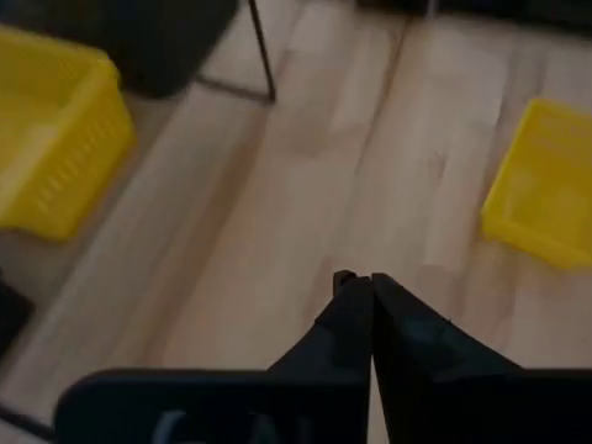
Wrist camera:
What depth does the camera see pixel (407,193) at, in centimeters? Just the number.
43.6
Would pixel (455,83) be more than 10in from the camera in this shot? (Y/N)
Y
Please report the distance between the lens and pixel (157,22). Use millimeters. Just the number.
272
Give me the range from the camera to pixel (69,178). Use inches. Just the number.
10.0
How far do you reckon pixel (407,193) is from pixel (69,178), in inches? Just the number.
12.5
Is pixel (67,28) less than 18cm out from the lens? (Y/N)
N
